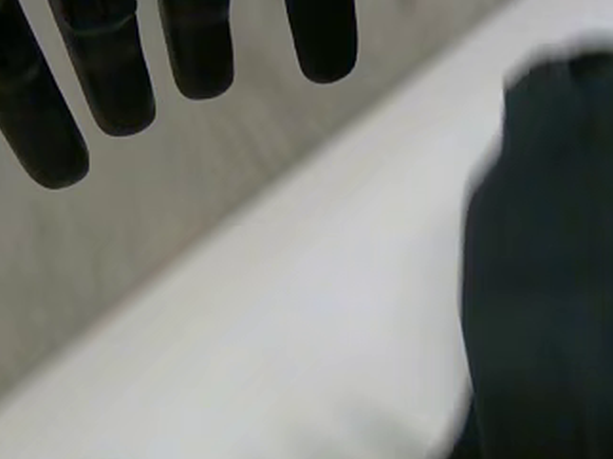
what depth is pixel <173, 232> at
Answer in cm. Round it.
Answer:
72 cm
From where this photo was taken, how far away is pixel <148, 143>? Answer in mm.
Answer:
697 mm
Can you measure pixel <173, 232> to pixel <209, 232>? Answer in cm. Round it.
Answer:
4 cm
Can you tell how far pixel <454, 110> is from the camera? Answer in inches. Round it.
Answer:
25 in
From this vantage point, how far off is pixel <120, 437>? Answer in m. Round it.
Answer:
0.47 m
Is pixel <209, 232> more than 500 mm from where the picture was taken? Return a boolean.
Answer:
true
